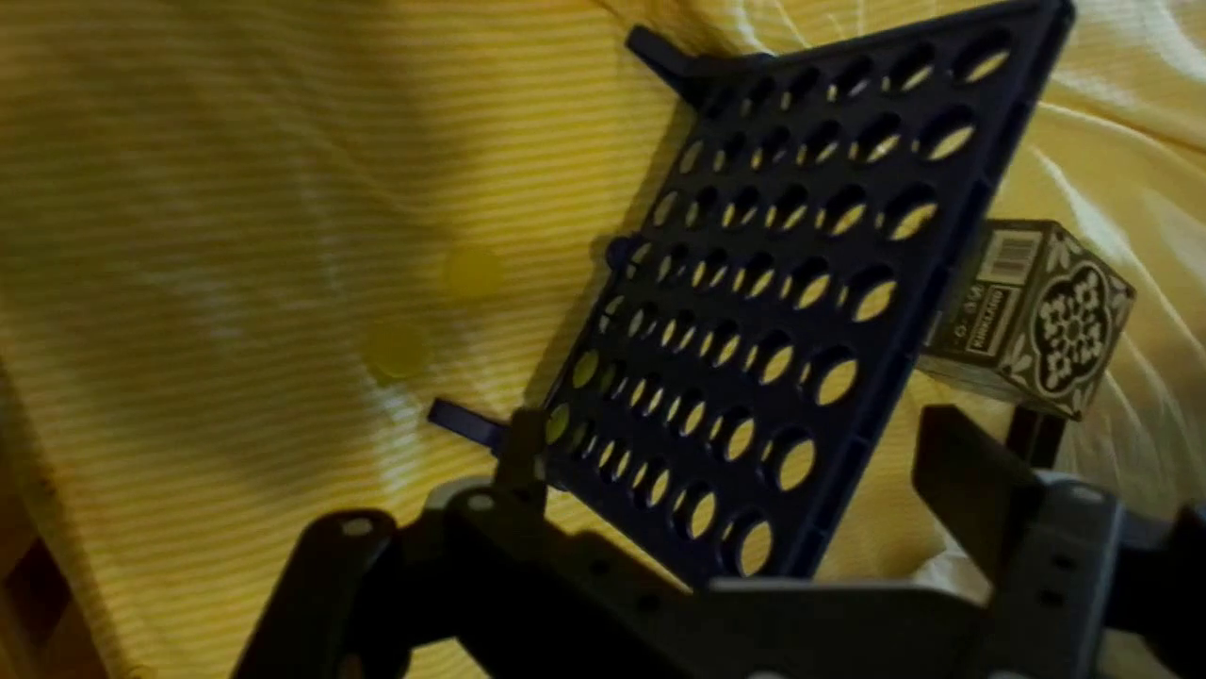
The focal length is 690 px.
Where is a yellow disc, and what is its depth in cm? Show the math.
Location: (471, 265)
Edges: (444, 272), (502, 272)
Size in the image = 502 − 444 = 58 px
Actual size ≈ 3.4 cm
Depth = focal length × actual size ÷ size in the image = 690 × 3.4 ÷ 58 = 40.4 cm
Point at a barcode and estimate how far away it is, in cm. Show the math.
Location: (1011, 253)
Edges: (1000, 283), (1019, 231)
Size in the image = √((1019 − 1000)² + (283 − 231)²) = 55 px
Actual size ≈ 4.0 cm
Depth = focal length × actual size ÷ size in the image = 690 × 4.0 ÷ 55 = 50.2 cm
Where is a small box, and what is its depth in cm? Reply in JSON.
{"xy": [1036, 309], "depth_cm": 49.3}
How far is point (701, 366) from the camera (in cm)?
31.3
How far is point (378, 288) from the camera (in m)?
0.38
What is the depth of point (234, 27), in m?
0.33
